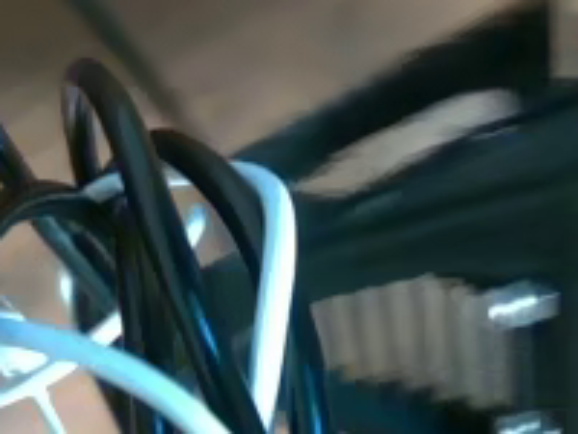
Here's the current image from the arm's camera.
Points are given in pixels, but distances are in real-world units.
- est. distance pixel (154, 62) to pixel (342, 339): 0.184 metres
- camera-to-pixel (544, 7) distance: 0.176 metres
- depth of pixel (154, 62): 0.307 metres
